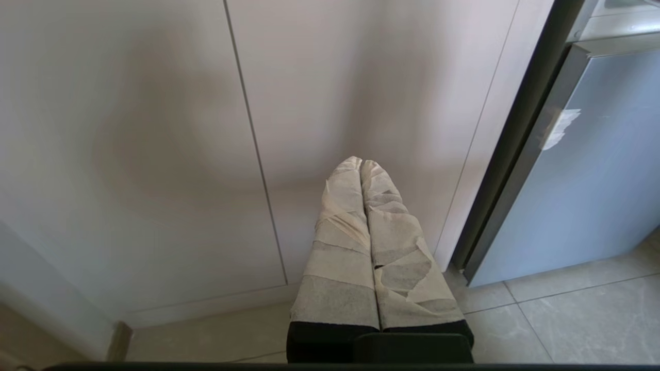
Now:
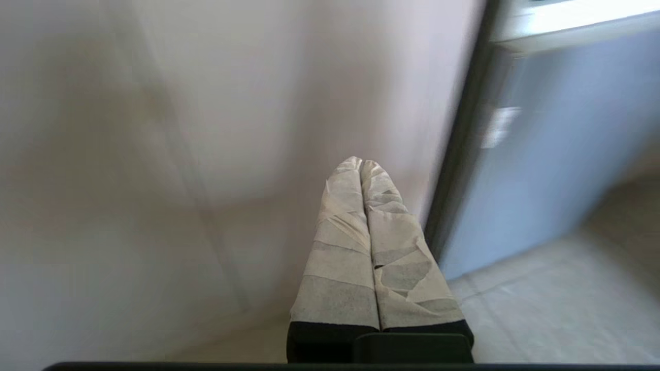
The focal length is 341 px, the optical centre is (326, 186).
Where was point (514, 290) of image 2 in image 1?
[556, 305]
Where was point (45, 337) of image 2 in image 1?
[117, 278]
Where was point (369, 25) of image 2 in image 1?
[444, 16]
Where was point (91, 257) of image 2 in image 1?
[165, 210]
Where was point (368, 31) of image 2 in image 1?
[442, 21]
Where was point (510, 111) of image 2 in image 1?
[577, 113]
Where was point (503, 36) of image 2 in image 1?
[581, 36]
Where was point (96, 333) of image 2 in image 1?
[157, 282]
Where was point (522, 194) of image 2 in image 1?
[577, 204]
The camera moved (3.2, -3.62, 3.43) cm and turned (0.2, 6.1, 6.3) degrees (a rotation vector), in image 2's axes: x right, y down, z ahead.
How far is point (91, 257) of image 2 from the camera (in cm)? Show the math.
Same point in image 1: (165, 210)
Lens distortion: small
Corrected for the turn = (165, 210) rotated by (-0.2, -6.1, -6.3) degrees = (122, 233)
Shift in x = 122 - 91 = 31 px
Pixels from centre = 122 - 326 = -204 px
Depth = (focal length * move right - pixels from centre * move ahead) / shift = (341 * 3.2 - (-204) * 3.43) / 31 = (1091.2 - (-699.72)) / 31 = 1790.92 / 31 = 57.8 cm
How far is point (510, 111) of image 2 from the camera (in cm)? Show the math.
Same point in image 1: (577, 113)
Lens distortion: small
Corrected for the turn = (577, 113) rotated by (-0.2, -6.1, -6.3) degrees = (516, 96)
Shift in y = 96 - 111 = -15 px
Pixels from centre = 96 - 186 = -90 px
Depth = (focal length * move down - pixels from centre * move ahead) / shift = (341 * (-3.62) - (-90) * 3.43) / (-15) = (-1234.42 - (-308.7)) / (-15) = -925.72 / (-15) = 61.7 cm
